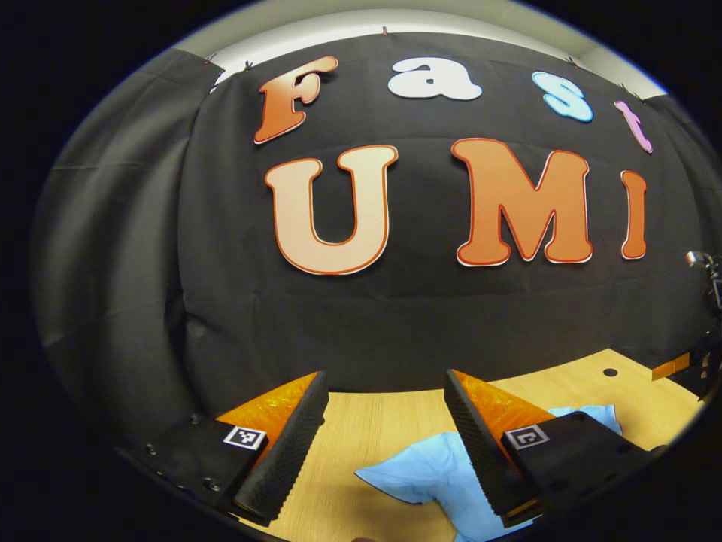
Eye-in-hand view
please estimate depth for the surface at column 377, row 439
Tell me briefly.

Roughly 388 millimetres from the viewpoint.

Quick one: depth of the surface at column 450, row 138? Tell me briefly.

Looks like 431 millimetres.

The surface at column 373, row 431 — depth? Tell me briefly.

Around 418 millimetres.

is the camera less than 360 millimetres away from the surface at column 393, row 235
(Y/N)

N.

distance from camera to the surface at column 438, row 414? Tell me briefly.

The camera is 450 millimetres from the surface at column 438, row 414.

